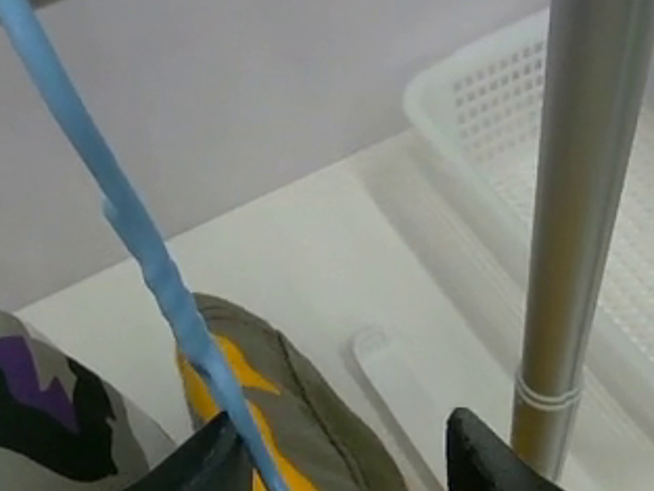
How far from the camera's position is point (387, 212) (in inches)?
26.25

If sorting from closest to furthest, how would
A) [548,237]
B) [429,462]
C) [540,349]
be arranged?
1. [548,237]
2. [540,349]
3. [429,462]

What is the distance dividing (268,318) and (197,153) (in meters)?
0.14

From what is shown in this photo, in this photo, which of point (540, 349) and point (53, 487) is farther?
point (53, 487)

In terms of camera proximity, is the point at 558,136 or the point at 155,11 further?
the point at 155,11

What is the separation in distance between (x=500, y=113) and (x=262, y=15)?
201 millimetres

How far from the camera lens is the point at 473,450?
0.12 m

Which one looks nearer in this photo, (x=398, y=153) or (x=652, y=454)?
(x=652, y=454)

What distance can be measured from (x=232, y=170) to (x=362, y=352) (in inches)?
7.40

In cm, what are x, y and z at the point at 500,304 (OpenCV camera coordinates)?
(12.8, 4.4, 60.0)

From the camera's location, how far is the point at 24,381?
322mm

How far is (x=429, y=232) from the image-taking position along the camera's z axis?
2.130 ft

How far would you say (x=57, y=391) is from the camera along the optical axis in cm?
33.1

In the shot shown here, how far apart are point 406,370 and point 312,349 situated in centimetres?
7.8

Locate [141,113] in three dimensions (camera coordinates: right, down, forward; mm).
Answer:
(-129, -90, 580)

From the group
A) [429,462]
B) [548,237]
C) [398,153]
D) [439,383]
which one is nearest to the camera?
[548,237]

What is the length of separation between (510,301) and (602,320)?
13.5 centimetres

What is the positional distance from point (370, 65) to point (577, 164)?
0.49 m

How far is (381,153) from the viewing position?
70.7 cm

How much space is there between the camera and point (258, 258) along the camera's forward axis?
0.66 meters

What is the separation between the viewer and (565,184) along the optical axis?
18.4cm

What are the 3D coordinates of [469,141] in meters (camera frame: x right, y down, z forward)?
(0.111, -0.080, 0.645)

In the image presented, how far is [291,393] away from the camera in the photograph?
0.32 metres
